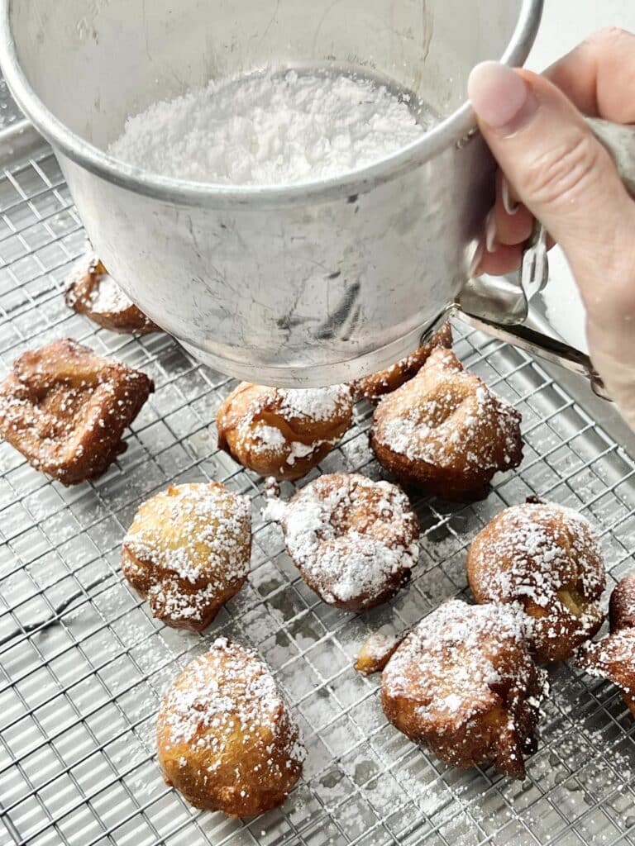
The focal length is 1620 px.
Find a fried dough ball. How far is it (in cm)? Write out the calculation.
Location: (467, 686)
Endpoints: (433, 611), (513, 777)
Apparent size = √((513 - 433)² + (777 - 611)²) = 184 px
Physical size ≈ 5.5 cm
Depth = focal length × physical size / apparent size = 1620 × 5.5 / 184 = 48.4 cm
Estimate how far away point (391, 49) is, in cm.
42.2
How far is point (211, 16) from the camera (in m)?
0.419
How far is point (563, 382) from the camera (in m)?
0.588
